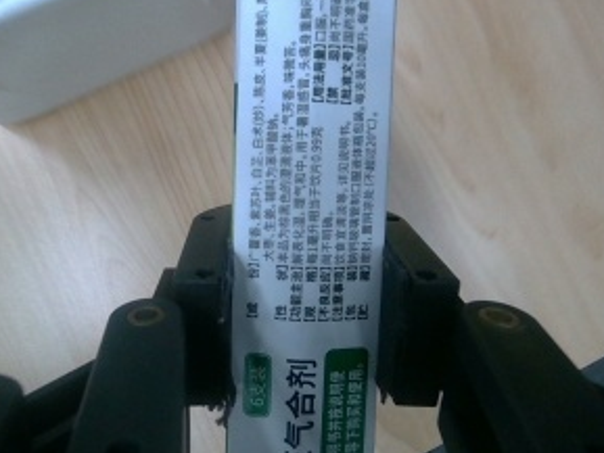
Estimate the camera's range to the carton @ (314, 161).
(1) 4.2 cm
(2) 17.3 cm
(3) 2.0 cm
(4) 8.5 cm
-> 4
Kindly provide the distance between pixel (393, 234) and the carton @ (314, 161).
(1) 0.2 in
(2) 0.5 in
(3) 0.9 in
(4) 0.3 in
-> 3
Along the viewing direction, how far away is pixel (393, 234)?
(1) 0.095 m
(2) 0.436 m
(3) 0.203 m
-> 1
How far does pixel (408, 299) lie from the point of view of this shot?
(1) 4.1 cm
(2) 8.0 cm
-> 2
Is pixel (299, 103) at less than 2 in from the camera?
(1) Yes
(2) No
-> 2
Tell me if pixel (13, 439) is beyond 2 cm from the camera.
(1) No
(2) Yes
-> 2
